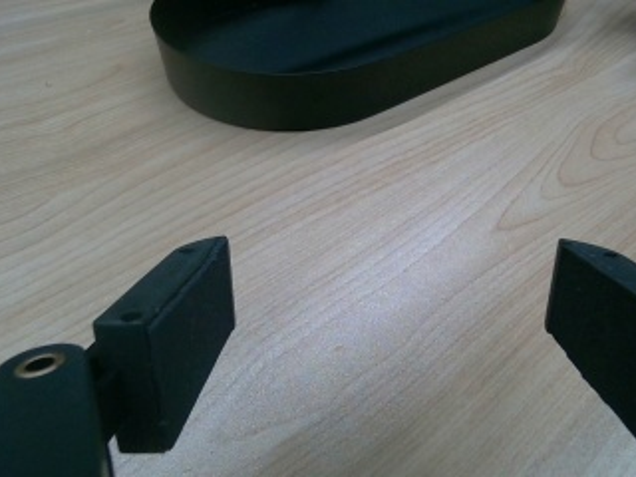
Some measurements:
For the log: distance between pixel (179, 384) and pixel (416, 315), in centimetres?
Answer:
My estimate is 9.4 centimetres.
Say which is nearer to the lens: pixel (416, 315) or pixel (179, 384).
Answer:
Closer: pixel (179, 384)
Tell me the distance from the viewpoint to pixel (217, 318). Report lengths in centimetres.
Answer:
Roughly 9.2 centimetres.
